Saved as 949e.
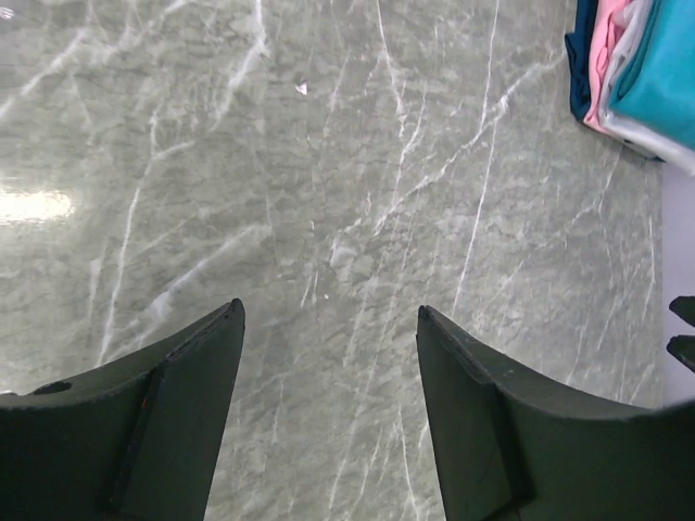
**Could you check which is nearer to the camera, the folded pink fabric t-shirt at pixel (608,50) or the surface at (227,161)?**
Should be the surface at (227,161).

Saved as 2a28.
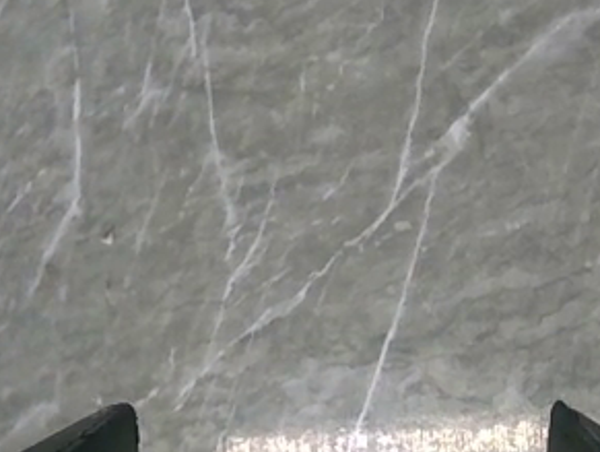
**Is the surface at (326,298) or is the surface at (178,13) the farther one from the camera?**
The surface at (178,13) is the more distant one.

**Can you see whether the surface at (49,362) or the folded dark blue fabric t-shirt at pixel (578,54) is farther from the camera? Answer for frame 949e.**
The folded dark blue fabric t-shirt at pixel (578,54) is farther.

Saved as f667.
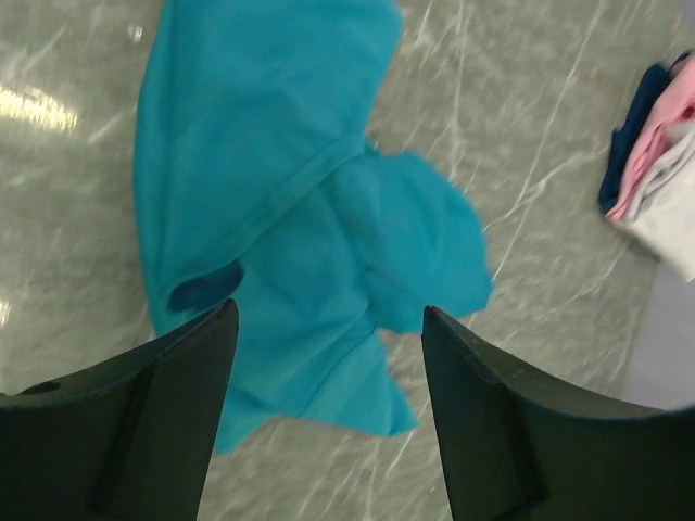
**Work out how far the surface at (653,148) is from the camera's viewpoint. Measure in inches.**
Its depth is about 19.8in.

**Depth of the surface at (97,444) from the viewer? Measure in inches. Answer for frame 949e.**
Approximately 2.5in.

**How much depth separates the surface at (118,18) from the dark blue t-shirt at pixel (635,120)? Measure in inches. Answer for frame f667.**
It's 11.9in deeper.

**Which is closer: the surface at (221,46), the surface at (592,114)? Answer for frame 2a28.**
The surface at (592,114) is the nearer one.

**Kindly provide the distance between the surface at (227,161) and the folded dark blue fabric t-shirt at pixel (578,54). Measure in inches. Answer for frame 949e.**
My estimate is 17.6in.

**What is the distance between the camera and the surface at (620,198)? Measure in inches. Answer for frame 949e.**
The camera is 22.5in from the surface at (620,198).

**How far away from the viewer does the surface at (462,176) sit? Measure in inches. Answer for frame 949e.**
The depth is 16.2in.

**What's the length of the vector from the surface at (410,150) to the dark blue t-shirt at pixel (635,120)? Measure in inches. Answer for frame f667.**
roughly 14.5in

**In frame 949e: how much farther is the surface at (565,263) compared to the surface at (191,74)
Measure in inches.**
Roughly 9.0in.

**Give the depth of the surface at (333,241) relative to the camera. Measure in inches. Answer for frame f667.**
About 10.9in from the camera.

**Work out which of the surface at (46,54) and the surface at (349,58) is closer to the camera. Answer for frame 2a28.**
The surface at (349,58) is the nearer one.

